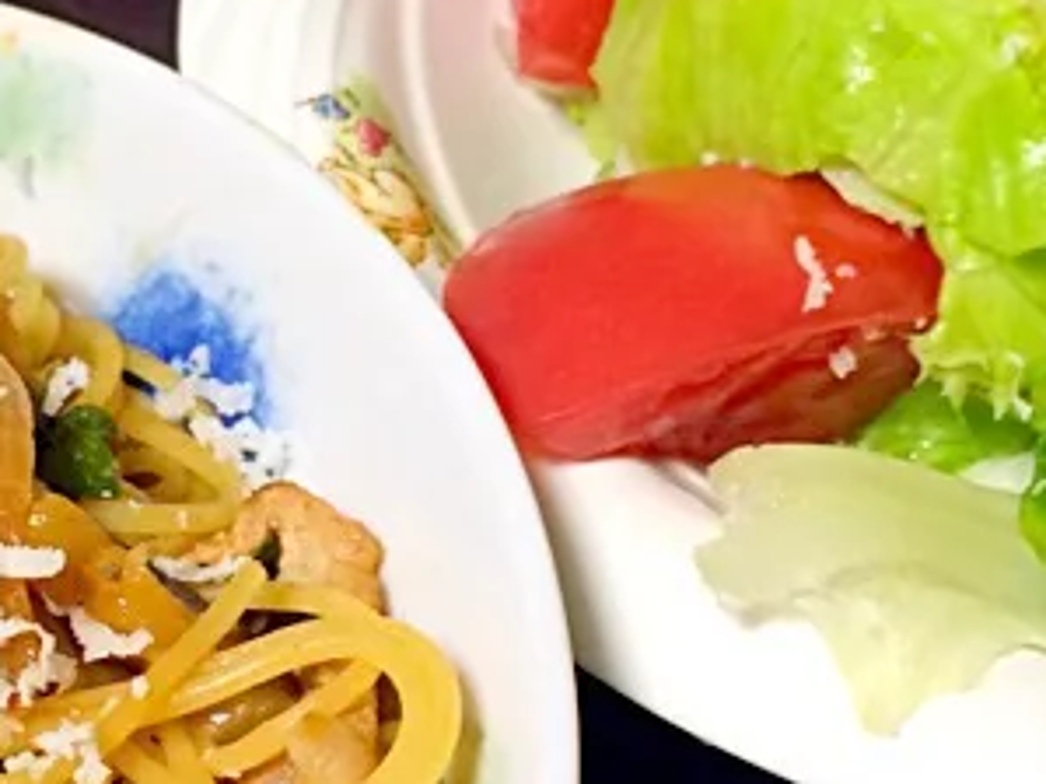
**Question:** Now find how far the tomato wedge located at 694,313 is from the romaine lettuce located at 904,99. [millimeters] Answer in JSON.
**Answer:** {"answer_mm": 41}

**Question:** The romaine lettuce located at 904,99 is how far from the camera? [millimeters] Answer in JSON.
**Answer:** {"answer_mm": 415}

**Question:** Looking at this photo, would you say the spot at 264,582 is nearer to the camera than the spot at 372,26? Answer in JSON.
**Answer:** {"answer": true}

